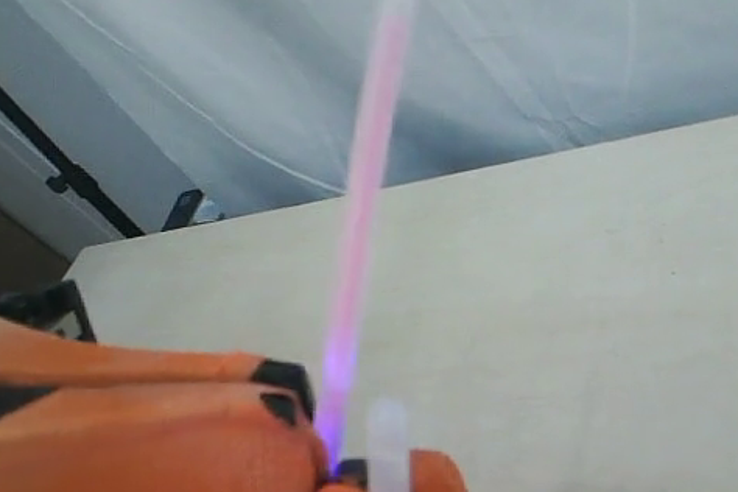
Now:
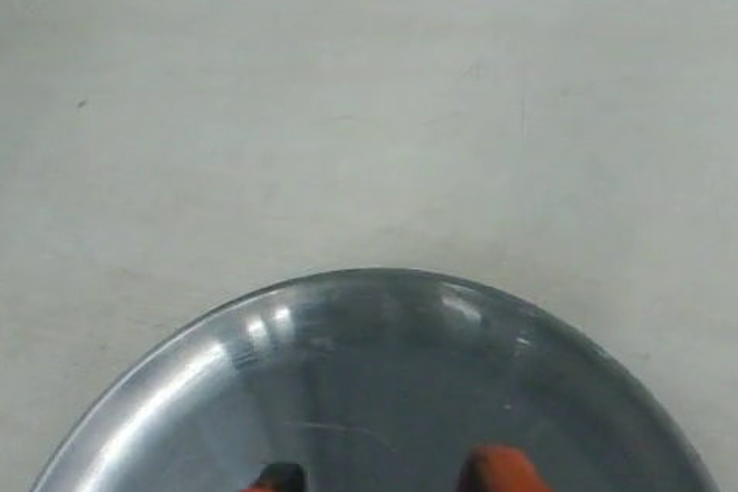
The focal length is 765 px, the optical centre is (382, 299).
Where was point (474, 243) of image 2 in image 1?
[640, 488]
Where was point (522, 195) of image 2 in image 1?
[671, 445]
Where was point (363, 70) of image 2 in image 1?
[527, 363]
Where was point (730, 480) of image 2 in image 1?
out of view
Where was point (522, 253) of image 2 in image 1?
[681, 491]
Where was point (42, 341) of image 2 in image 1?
out of view
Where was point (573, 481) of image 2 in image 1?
out of view
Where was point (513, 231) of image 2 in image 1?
[670, 475]
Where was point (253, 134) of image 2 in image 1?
[451, 420]
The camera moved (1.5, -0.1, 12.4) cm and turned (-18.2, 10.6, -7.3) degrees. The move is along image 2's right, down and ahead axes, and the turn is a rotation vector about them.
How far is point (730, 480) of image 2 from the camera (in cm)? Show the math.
Same point in image 1: out of view, so can't triangulate
Depth by eye ≈ 25.4 cm
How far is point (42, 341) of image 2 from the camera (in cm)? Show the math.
Same point in image 1: out of view, so can't triangulate
Depth by eye ≈ 35.2 cm
